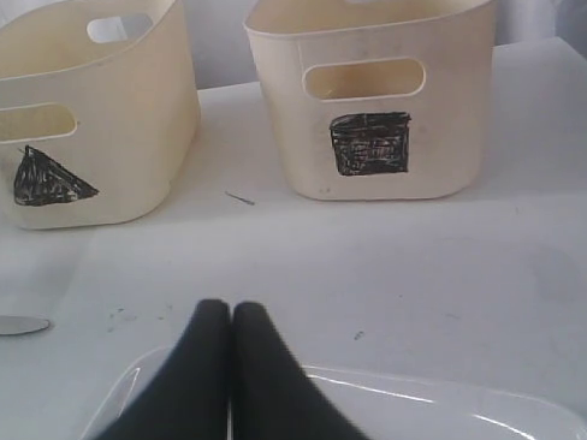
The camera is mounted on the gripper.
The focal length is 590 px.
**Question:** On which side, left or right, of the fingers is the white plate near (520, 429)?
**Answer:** right

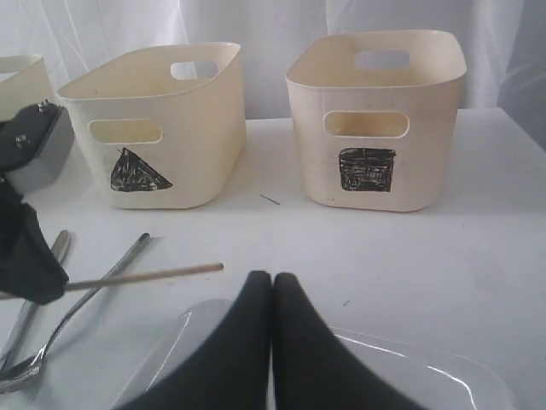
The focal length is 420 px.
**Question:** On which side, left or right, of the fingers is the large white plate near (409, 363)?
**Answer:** right

